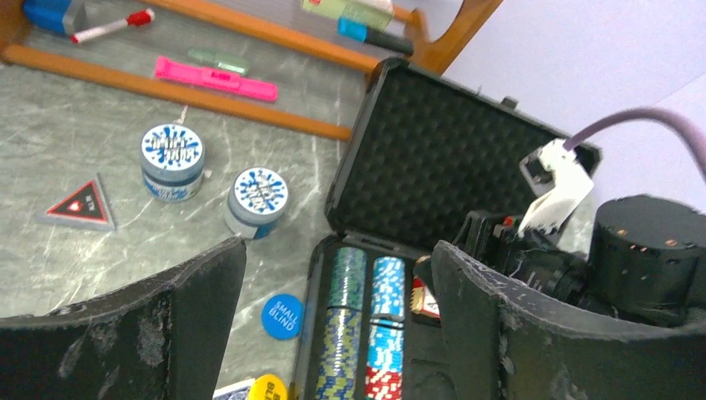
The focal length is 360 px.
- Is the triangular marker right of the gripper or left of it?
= left
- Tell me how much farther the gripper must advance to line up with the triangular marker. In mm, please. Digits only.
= 144
